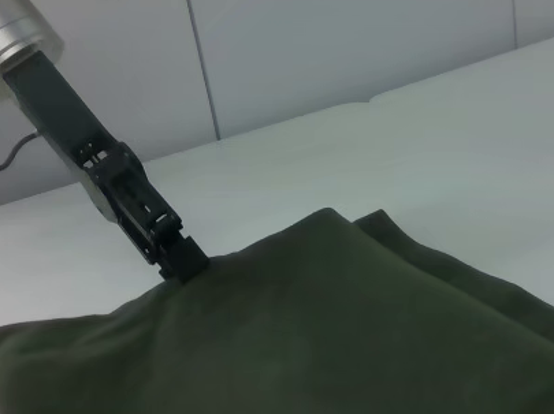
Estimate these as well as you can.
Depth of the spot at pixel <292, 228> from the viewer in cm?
54.4
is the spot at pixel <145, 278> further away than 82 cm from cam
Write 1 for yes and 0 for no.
0
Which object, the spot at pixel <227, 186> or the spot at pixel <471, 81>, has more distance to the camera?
spot at pixel <471, 81>
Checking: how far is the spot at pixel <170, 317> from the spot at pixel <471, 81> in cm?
51.5
